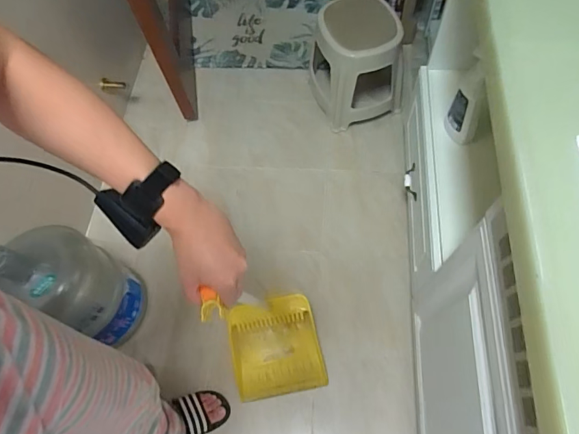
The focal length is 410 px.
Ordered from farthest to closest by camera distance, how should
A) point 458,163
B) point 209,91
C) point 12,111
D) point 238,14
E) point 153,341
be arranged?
point 238,14, point 209,91, point 153,341, point 458,163, point 12,111

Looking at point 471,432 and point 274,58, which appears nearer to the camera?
point 471,432

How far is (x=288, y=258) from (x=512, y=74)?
3.028 ft

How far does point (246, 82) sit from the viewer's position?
1.611 meters

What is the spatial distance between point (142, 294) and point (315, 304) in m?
0.522

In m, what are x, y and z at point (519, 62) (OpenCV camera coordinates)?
(0.707, -0.476, 1.230)

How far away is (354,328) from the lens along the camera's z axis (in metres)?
1.226

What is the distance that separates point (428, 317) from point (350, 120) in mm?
746

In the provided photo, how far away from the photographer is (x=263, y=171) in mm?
1459

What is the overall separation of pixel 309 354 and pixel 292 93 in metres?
0.950

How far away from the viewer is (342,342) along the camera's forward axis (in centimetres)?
121.8

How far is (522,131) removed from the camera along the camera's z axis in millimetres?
1410

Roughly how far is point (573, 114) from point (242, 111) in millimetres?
1122

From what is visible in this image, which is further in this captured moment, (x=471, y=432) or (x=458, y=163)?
(x=458, y=163)

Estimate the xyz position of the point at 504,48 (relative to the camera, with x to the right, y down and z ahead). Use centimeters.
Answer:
(64.9, -51.0, 120.4)

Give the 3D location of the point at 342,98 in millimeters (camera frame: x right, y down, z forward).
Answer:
(181, -405, 1376)

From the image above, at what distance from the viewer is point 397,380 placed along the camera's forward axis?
115.6 centimetres

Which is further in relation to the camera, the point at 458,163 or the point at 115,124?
the point at 458,163

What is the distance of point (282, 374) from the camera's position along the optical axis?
3.732 ft

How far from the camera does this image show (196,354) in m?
1.215

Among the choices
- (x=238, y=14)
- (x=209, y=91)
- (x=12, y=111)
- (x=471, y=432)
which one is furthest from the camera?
(x=238, y=14)

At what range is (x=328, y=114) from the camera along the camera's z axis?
1478 mm

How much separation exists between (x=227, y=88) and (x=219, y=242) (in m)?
1.293
